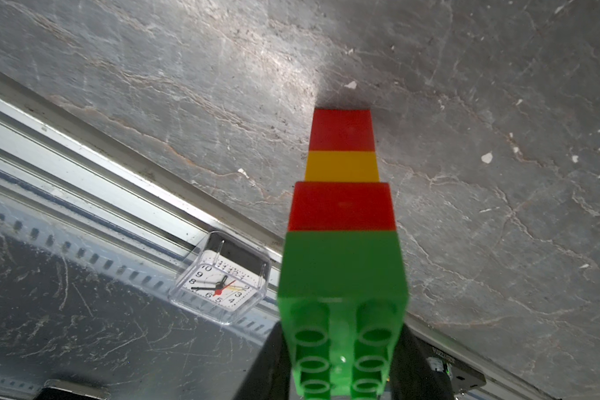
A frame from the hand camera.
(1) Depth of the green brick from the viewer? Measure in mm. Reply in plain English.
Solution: Looks like 71 millimetres.
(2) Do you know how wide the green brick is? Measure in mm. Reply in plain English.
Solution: I'd put it at 31 millimetres.
